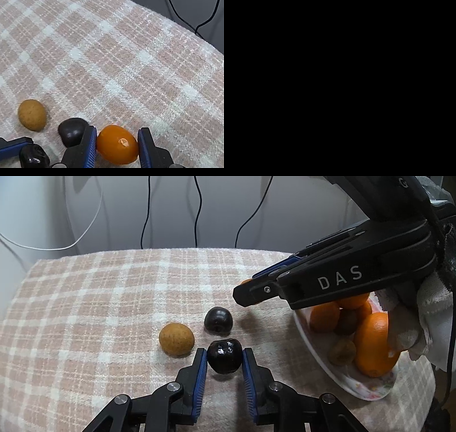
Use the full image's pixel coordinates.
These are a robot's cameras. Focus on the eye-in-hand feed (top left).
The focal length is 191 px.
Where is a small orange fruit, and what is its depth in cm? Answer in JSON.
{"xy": [117, 144], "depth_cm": 11.6}
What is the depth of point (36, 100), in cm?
16.5
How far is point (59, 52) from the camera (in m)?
0.176
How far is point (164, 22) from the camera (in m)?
0.174
